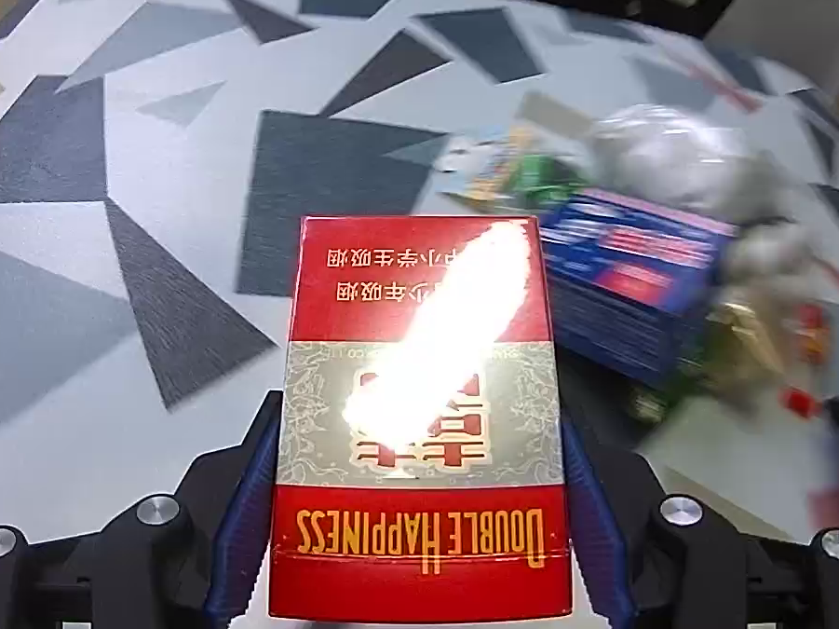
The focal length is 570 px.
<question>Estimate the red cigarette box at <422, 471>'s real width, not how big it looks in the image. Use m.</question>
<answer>0.053 m or so.</answer>
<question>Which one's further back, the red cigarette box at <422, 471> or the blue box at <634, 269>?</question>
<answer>The blue box, I'd say.</answer>
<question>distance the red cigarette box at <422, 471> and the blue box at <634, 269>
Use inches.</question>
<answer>Just about 5.9 in.</answer>
